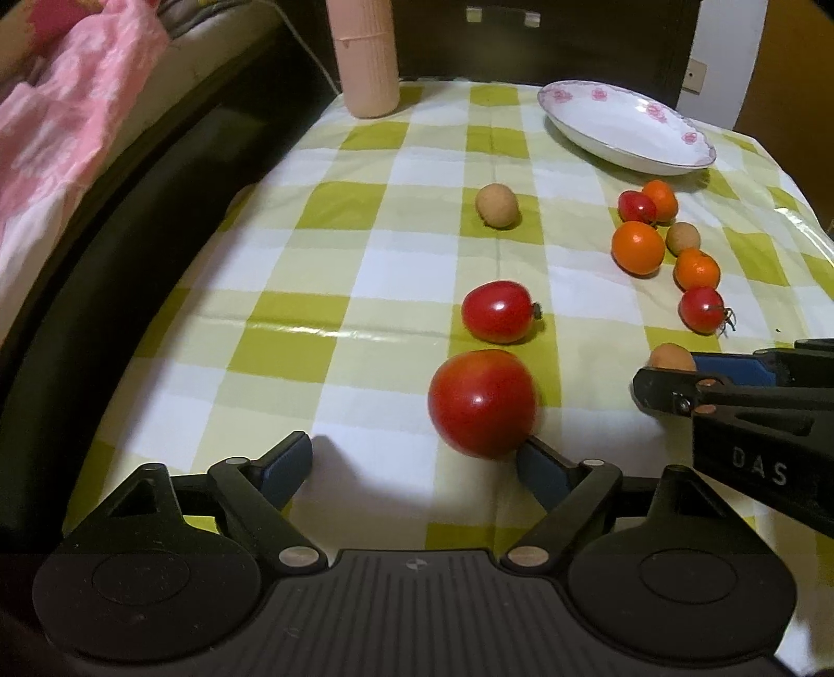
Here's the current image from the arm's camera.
Quick one: depth of the tall pink cylinder seen at (360, 24)? roughly 25.8 cm
Tell me how wide the red fruit seen at (482, 393) is. roughly 4.1 cm
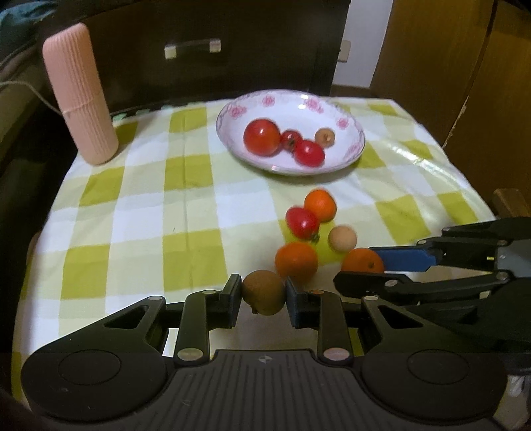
Quick one: depth of the round brownish-green fruit seen at (262, 290)? roughly 14.0 cm
Tell me how wide the large red tomato seen at (262, 133) is. roughly 4.1 cm
